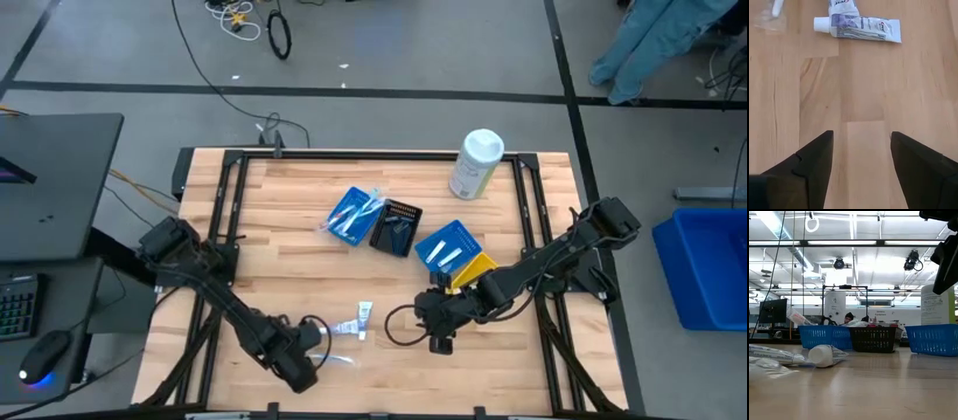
The direct distance between point (x=914, y=78) and the white toothpaste tube seen at (x=859, y=26) works out to 8.5 cm.
The white toothpaste tube seen at (x=859, y=26) is at a depth of 20.9 cm.
Point (x=755, y=130) and point (x=909, y=178) are 17.8 cm apart.
Checking point (x=909, y=178) against point (x=768, y=13), the one with less depth is point (x=909, y=178).
